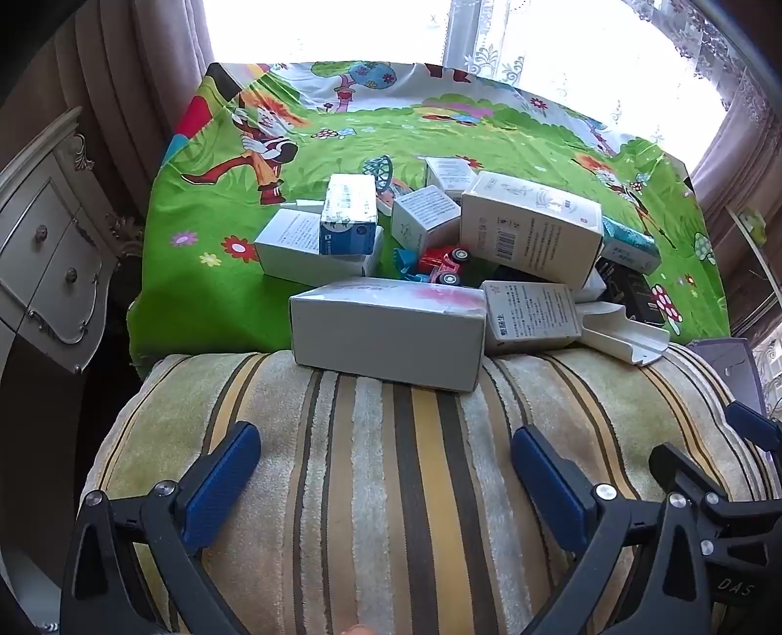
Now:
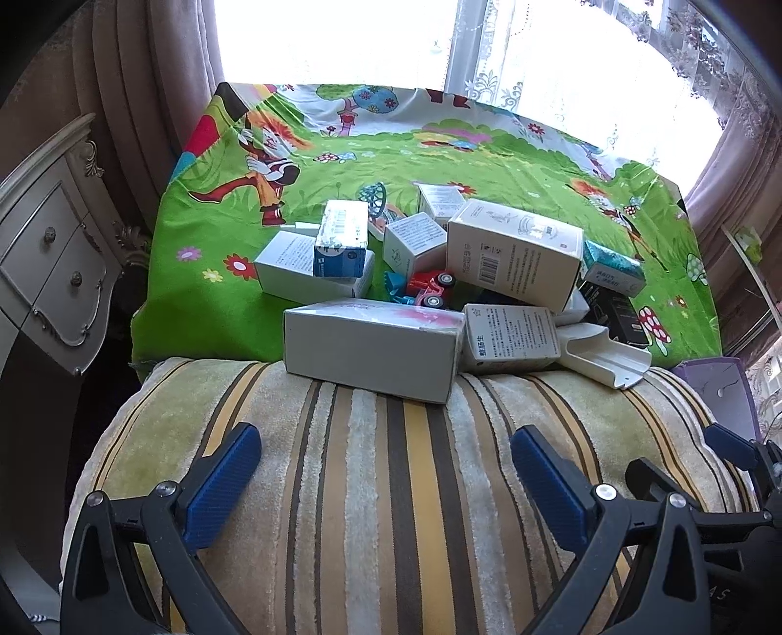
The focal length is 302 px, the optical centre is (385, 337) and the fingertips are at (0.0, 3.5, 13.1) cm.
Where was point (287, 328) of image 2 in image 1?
[294, 317]
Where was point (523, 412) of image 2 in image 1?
[540, 396]
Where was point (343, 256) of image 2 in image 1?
[352, 231]
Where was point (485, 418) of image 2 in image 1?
[499, 405]
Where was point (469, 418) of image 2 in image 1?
[482, 406]
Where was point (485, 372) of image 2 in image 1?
[501, 352]
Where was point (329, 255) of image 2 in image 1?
[337, 231]
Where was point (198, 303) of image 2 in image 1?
[195, 290]
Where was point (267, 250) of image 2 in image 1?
[267, 229]
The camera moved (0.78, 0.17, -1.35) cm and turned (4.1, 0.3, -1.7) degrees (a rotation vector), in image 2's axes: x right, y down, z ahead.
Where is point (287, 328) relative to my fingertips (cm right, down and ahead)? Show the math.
In image 1: (294, 317)
Lens distortion: small
Corrected for the turn = (294, 317) rotated by (-4.1, -0.3, 1.7) degrees = (293, 336)
Parallax in y = 336 - 328 = 8 px, too small to triangulate
Depth ~ 15.4 cm
Right of the camera ~ -5.2 cm
Down from the camera ~ -0.5 cm
From the fingertips = (right, down, depth) - fingertips = (-5.2, -0.5, 15.4) - (0.0, 3.5, 13.1) = (-5.2, -4.0, 2.3) cm
Between the fingers? no
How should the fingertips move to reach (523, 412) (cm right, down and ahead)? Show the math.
In image 1: (540, 396)
Lens distortion: too large to triangulate
Depth ~ 13.3 cm
Right of the camera ~ 6.7 cm
Down from the camera ~ 3.6 cm
From the fingertips = (right, down, depth) - fingertips = (6.7, 3.6, 13.3) - (0.0, 3.5, 13.1) = (6.7, 0.1, 0.2) cm
Between the fingers? no
